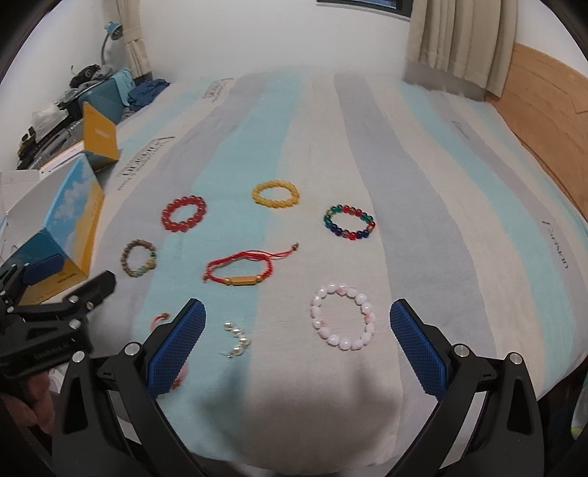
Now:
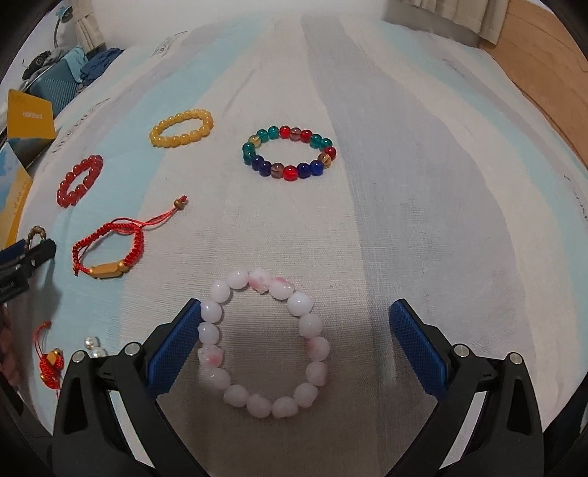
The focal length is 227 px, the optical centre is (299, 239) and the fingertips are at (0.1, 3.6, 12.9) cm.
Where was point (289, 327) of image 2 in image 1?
[356, 309]
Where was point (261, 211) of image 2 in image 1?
[339, 255]
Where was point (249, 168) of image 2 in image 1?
[328, 230]
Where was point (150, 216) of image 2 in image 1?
[275, 251]
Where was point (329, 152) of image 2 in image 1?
[372, 225]
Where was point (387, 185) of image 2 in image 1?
[402, 244]
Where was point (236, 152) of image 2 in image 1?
[318, 219]
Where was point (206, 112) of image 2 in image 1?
[291, 184]
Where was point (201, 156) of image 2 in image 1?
[297, 218]
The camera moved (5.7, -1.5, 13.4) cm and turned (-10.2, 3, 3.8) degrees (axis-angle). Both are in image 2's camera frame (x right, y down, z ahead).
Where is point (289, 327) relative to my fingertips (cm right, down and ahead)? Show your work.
Same point in image 1: (356, 309)
Lens distortion: small
Without the rotation = (356, 309) rotated by (10.2, -3, -3.8) degrees = (345, 263)
Shift in y = 263 - 327 = -64 px
Pixels from centre = 263 - 239 = 24 px
Depth = (focal length × move down - pixels from centre × move ahead) / shift = (227 × (-1.5) - 24 × 13.4) / (-64) = (-340.5 - 321.6) / (-64) = -662.1 / (-64) = 10.3 cm
Right of the camera ≈ -0.5 cm
Down from the camera ≈ 4.2 cm
From the fingertips = (right, down, depth) - fingertips = (-0.5, 4.2, 10.3) - (0.1, 3.6, 12.9) = (-0.6, 0.6, -2.6) cm
Is that point where the fingertips would close? maybe
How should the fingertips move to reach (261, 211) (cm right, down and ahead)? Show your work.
Same point in image 1: (339, 255)
Lens distortion: small
Without the rotation = (339, 255) rotated by (10.2, -3, -3.8) degrees = (327, 212)
Shift in x = 327 - 261 = 66 px
Pixels from centre = 327 - 299 = 28 px
Depth = (focal length × move right - pixels from centre × move ahead) / shift = (227 × 5.7 - 28 × 13.4) / 66 = (1293.9 - 375.2) / 66 = 918.7 / 66 = 13.9 cm
Right of the camera = (x - centre x) × depth / focal length = (261 - 299) × 13.9 / 227 = -2.3 cm
Down from the camera = (y - centre y) × depth / focal length = (211 - 239) × 13.9 / 227 = -1.7 cm
From the fingertips = (right, down, depth) - fingertips = (-2.3, -1.7, 13.9) - (0.1, 3.6, 12.9) = (-2.4, -5.3, 1.0) cm
Is that point where the fingertips would close? no
